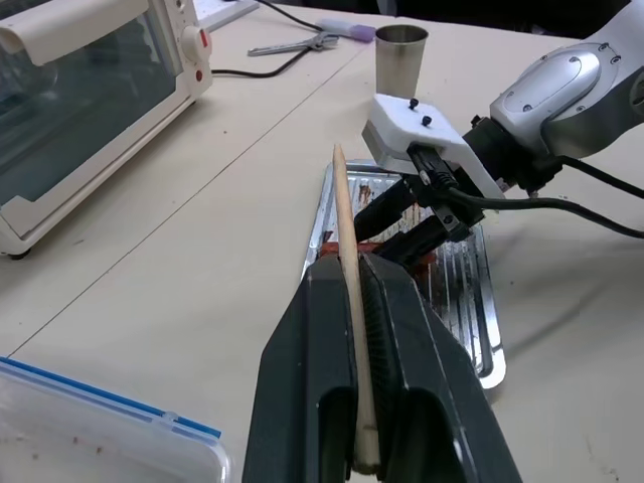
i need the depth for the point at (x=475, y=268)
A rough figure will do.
12 inches from the camera.
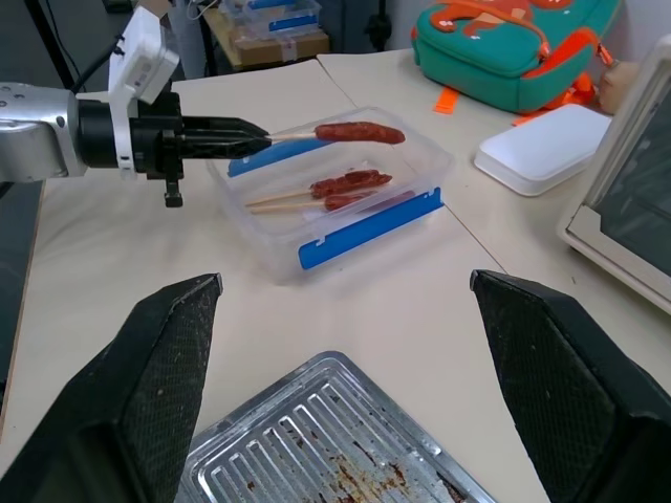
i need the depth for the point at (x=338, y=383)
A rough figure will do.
12 inches from the camera.
